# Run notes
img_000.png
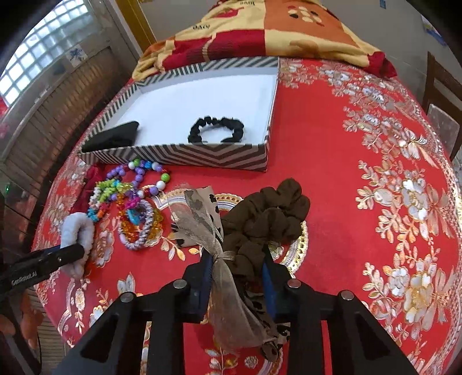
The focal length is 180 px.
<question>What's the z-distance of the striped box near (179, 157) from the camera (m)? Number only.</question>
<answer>0.173</answer>
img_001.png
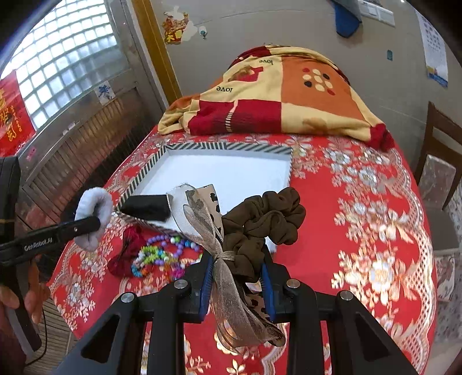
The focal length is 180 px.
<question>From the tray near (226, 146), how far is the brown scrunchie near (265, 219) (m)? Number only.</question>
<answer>0.299</answer>
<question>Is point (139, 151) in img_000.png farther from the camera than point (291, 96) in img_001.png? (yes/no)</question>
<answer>No.</answer>
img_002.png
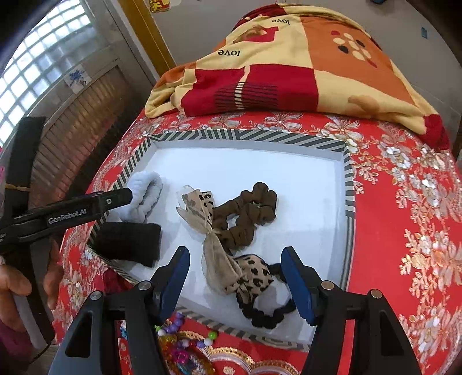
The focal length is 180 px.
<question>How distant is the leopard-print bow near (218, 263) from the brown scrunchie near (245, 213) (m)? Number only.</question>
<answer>0.060</answer>
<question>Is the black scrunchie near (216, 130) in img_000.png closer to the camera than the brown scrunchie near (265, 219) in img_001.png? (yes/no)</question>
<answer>No.</answer>
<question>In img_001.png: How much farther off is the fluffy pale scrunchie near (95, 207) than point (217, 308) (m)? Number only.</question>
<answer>0.075</answer>
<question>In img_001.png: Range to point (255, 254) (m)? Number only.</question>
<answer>0.114</answer>
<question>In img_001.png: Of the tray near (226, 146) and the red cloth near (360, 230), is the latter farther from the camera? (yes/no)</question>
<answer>No.</answer>
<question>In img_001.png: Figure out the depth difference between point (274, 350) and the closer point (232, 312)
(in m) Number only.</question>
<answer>0.068</answer>
